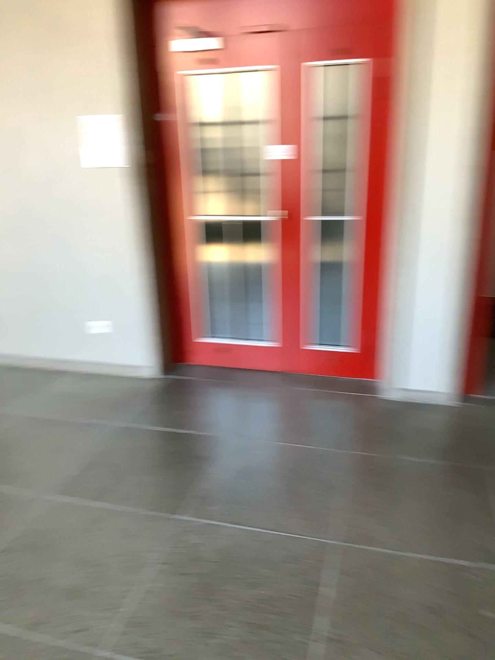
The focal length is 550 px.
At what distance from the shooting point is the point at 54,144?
3.47 meters

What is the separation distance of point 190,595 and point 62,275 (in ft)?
8.00

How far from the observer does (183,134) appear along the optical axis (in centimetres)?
342

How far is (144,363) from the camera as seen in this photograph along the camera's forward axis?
3930mm

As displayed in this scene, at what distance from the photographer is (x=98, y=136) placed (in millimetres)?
3346

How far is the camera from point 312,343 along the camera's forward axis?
3.73 meters

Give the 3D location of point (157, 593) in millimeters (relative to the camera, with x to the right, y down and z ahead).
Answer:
(-323, 979, 1987)

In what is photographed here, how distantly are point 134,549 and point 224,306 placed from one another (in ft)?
6.44

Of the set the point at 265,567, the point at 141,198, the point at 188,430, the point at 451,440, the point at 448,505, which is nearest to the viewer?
the point at 265,567

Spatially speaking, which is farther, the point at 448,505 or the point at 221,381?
the point at 221,381

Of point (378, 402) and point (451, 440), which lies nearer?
point (451, 440)

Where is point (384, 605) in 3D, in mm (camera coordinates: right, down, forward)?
(476, 979, 1897)

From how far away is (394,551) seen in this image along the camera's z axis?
214 cm

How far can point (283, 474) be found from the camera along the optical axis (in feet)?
8.74

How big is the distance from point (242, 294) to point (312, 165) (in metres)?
0.98

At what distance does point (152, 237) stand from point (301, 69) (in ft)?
4.58

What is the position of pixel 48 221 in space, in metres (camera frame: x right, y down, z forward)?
(-1.30, -0.67, 3.62)

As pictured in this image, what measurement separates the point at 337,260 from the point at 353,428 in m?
1.07

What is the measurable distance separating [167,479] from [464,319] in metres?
1.84

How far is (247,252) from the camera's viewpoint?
11.9ft

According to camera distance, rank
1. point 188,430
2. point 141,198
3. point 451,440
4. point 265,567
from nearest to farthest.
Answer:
1. point 265,567
2. point 451,440
3. point 188,430
4. point 141,198

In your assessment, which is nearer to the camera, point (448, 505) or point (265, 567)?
point (265, 567)

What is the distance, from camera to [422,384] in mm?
3527
